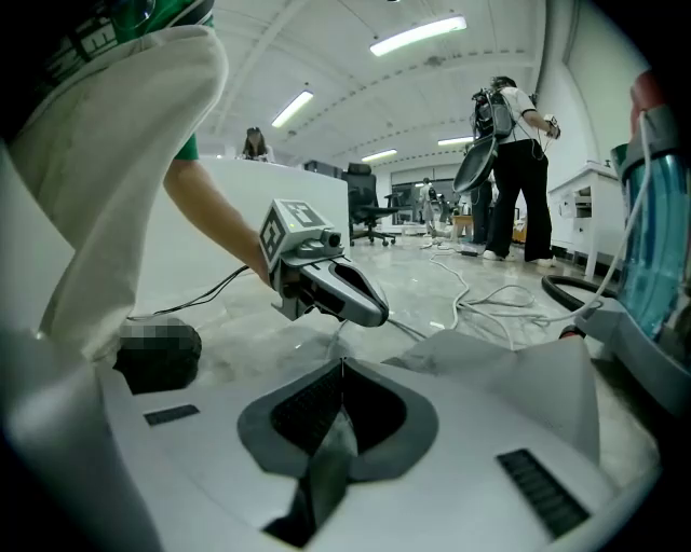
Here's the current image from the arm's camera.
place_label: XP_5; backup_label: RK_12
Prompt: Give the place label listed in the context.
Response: The place label is XP_5.

Prompt: For this image, determine the depth of the white counter @ 292,177. I need it in centimetres. A rough figure will do. Leave out the unit.
Response: 82

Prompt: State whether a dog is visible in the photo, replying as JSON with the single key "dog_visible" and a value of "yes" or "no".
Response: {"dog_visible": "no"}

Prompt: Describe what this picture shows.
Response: A wide-angle view of a bright indoor workspace shows a gripper device in the foreground, an arm reaching down with a similar device, cables across the floor, and people in the background.

Prompt: Ranking point 280,149 and point 284,135 by distance from the camera, which comes out farther?
Response: point 280,149

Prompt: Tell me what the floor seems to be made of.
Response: The floor seems to be made of polished stone or glossy tile.

